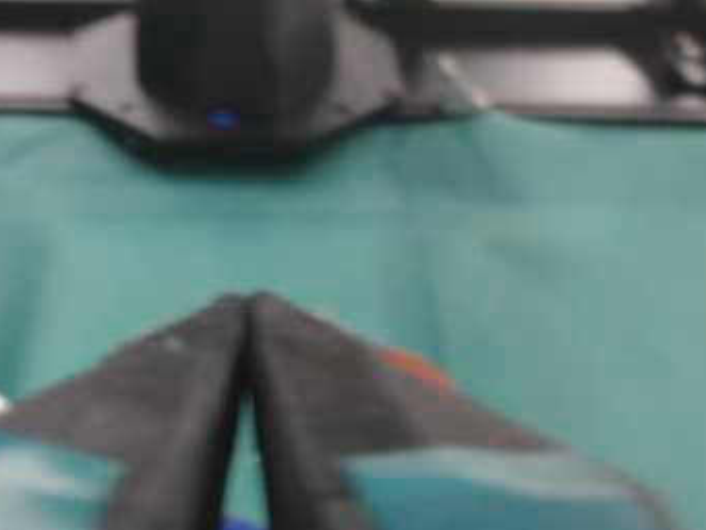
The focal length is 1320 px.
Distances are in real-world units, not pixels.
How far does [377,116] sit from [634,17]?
0.263m

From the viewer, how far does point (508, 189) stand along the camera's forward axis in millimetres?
753

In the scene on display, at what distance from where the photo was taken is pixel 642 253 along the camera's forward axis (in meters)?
0.704

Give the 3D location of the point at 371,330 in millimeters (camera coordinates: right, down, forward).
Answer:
(9, 31, 622)

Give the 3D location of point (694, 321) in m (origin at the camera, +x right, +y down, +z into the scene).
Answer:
(0.164, 0.028, 0.656)

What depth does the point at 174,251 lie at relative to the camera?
670 millimetres

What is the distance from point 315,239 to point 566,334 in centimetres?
13.8

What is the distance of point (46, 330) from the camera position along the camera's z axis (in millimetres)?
607

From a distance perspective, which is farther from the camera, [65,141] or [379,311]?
[65,141]

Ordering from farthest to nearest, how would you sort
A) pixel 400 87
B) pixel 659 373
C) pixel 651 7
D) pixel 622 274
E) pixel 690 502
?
pixel 651 7, pixel 400 87, pixel 622 274, pixel 659 373, pixel 690 502

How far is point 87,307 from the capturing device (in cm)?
62.5

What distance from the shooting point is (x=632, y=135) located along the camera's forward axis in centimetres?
81.0

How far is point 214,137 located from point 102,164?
0.216 feet

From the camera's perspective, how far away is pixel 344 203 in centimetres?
72.4

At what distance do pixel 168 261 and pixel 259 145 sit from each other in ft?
0.389

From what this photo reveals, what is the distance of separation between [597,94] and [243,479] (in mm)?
445

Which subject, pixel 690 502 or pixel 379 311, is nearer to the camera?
pixel 690 502

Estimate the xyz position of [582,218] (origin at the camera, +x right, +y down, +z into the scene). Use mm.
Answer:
(124, -25, 731)

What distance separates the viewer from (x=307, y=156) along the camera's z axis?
2.508ft

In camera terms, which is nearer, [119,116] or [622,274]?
[622,274]

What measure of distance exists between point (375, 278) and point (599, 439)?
54.0 cm

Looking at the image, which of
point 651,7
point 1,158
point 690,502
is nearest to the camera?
point 690,502

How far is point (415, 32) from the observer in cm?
93.8
